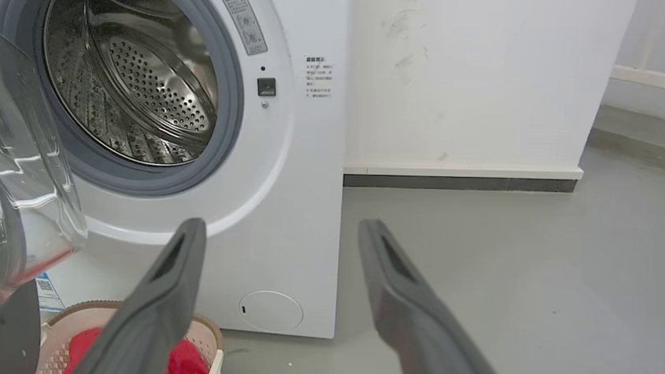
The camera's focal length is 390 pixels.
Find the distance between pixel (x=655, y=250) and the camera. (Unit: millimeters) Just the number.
981
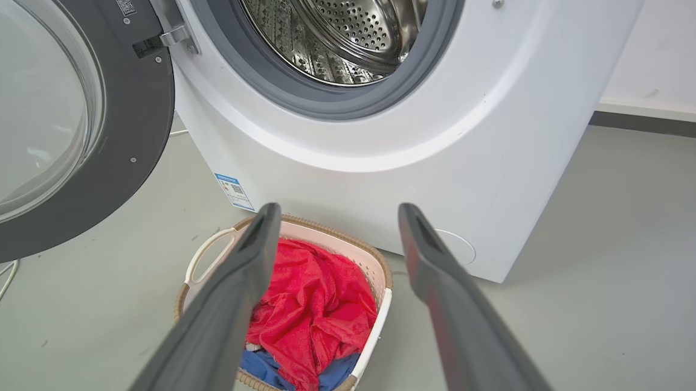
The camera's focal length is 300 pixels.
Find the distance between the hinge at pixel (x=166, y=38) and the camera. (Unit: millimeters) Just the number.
390
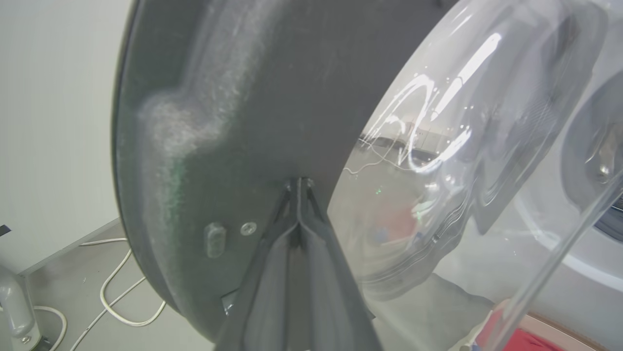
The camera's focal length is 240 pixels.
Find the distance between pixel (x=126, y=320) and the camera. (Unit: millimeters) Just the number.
554
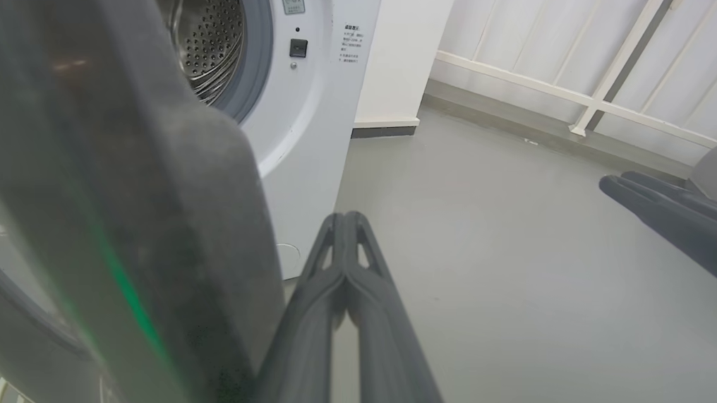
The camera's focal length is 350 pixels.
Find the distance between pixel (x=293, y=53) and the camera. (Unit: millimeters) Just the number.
435
